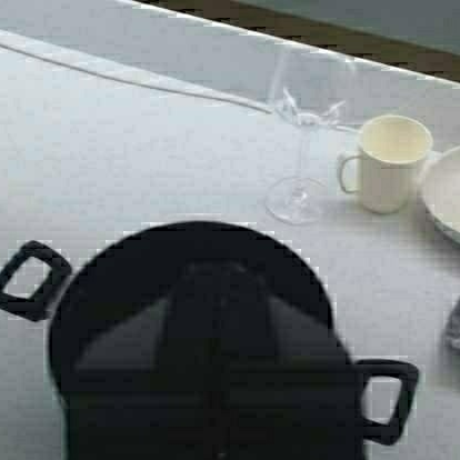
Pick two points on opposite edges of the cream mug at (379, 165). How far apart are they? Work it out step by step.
Actual size ≈ 9.9 cm
Endpoints: (362, 204), (402, 117)
Size in the image = sqrt((402 - 362)^2 + (204 - 117)^2) = 96 px
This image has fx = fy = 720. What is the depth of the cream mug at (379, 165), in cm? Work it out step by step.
Depth = focal length * actual size / size in the image = 720 * 9.9 / 96 = 74.2 cm
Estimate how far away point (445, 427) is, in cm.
61.4
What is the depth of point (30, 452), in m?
0.602
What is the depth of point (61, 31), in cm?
95.7
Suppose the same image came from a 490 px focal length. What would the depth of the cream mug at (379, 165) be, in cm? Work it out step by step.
Depth = focal length * actual size / size in the image = 490 * 9.9 / 96 = 50.5 cm
